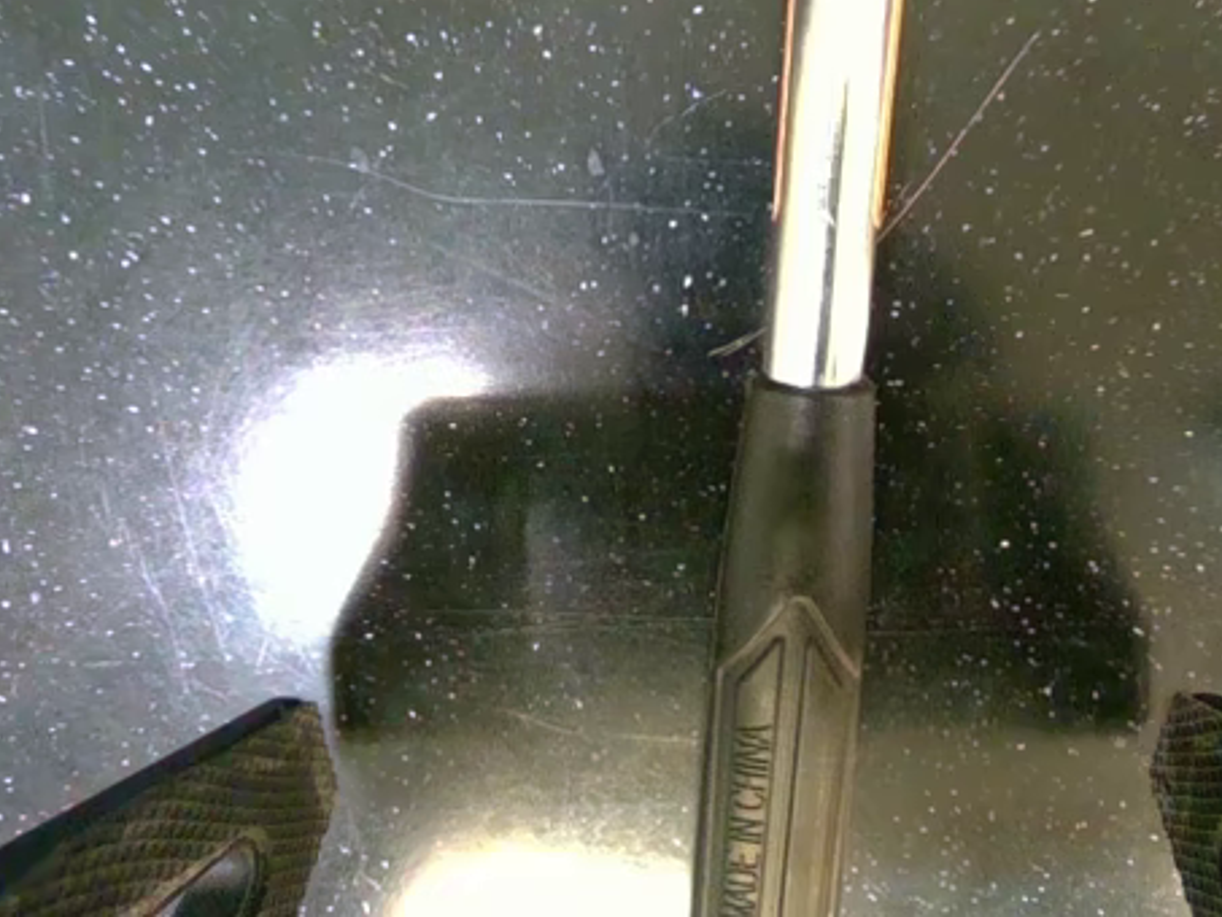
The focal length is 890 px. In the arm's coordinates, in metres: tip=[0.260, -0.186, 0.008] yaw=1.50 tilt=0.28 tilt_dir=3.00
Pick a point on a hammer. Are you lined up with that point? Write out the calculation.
Hammer: at (799, 567)
Where the gripper would land: (747, 709)
Gap right in the image ≈ 0.005 m
Gap up in the image ≈ 0.020 m
Image right, in the arm's axes = (cos(yaw), sin(yaw)) = (cos(1.50), sin(1.50)) = (0.071, 0.997)
Image up, in the arm's axes = (-sin(yaw), cos(yaw)) = (-0.997, 0.071)
Move = gap right × image right + gap up × image up = 0.005 × (0.071, 0.997) + 0.020 × (-0.997, 0.071) = (-0.020, 0.006) m
New position = tip + move = (0.260, -0.186) + (-0.020, 0.006) = (0.240, -0.180) m
Length of the move = √((-0.020)² + 0.006²) = 0.021 m
Lined up (within 0.02 m)? 0.021 ≥ 0.02, so no
